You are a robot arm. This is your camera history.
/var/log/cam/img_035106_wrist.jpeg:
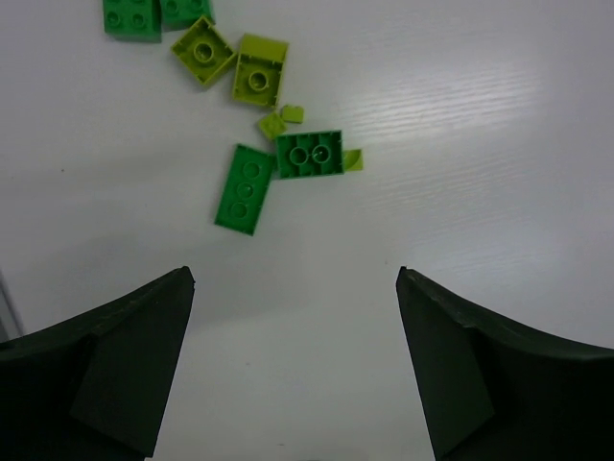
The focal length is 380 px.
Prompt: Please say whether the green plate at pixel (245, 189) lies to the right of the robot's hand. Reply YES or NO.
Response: NO

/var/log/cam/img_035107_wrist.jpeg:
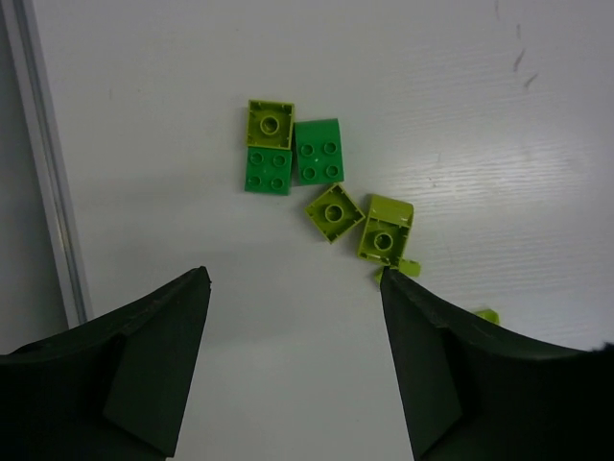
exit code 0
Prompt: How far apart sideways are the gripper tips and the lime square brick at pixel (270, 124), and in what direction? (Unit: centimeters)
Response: 2.1 cm left

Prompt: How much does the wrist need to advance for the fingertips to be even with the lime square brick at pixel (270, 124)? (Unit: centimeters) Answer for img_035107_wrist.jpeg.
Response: 14.8 cm

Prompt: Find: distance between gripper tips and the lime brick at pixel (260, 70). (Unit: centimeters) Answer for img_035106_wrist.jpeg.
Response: 16.9 cm

